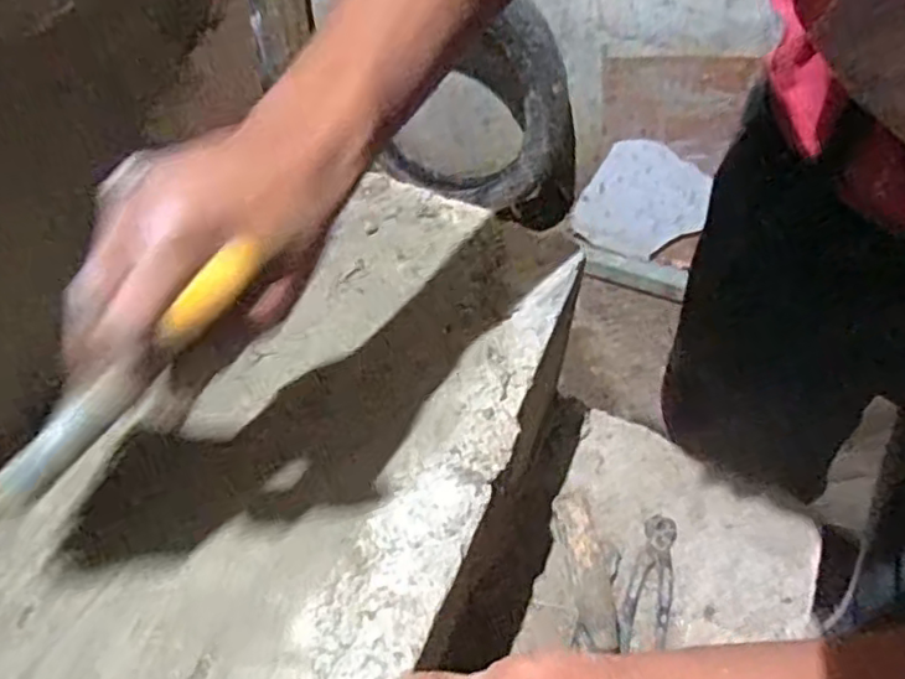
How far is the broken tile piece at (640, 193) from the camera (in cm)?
147.0
